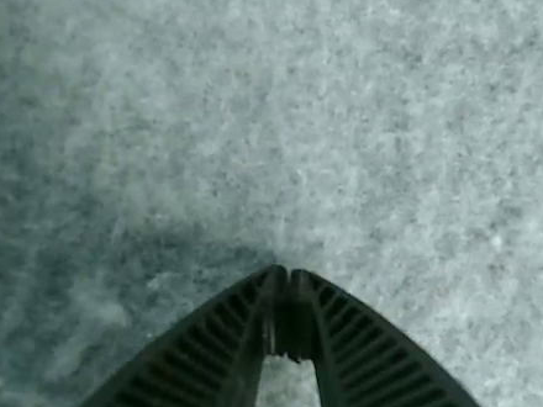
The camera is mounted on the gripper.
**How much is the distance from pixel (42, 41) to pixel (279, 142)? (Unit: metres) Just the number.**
0.056

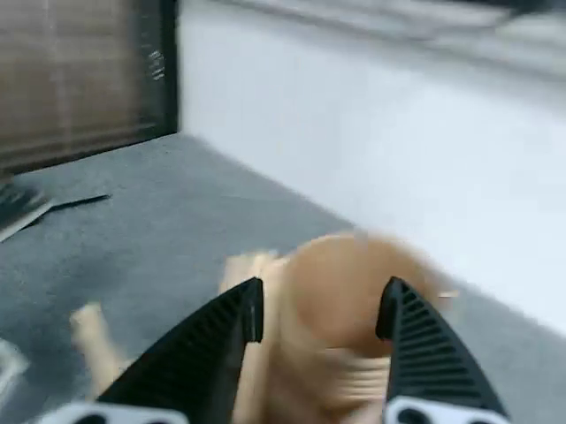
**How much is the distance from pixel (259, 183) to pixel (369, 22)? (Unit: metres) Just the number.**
0.269

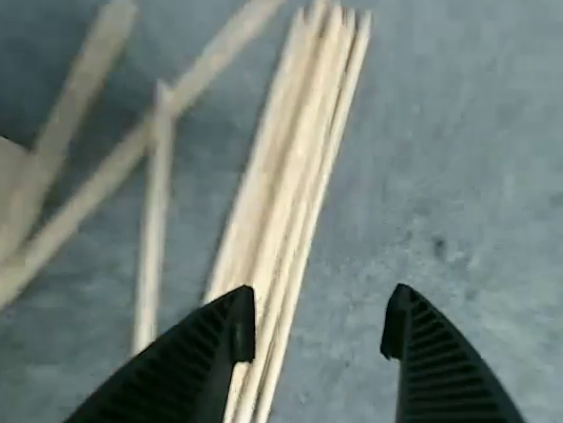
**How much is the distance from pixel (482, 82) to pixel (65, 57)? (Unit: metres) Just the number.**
0.194

